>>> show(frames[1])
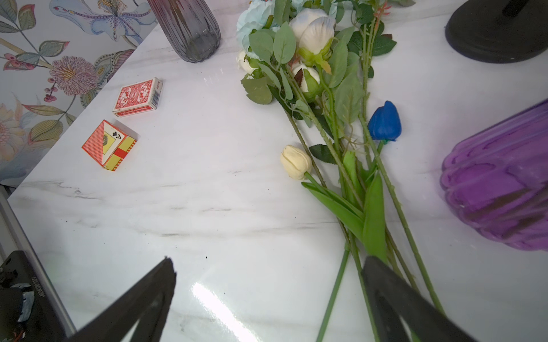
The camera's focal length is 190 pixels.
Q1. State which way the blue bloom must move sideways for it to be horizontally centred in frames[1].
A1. right

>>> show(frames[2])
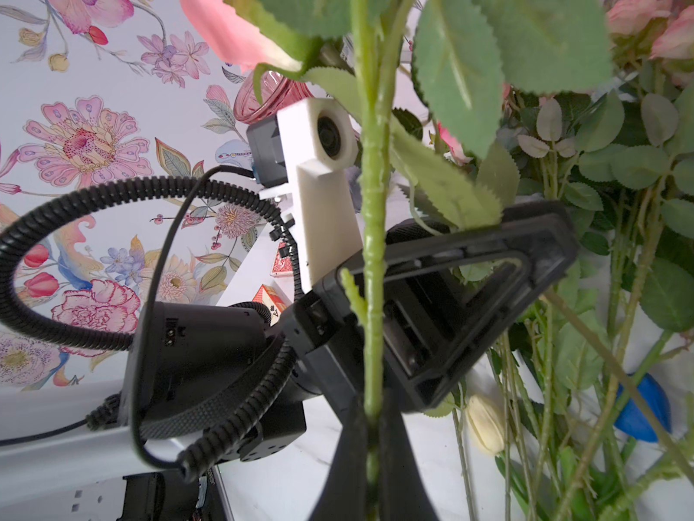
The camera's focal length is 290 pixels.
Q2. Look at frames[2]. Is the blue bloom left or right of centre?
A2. left

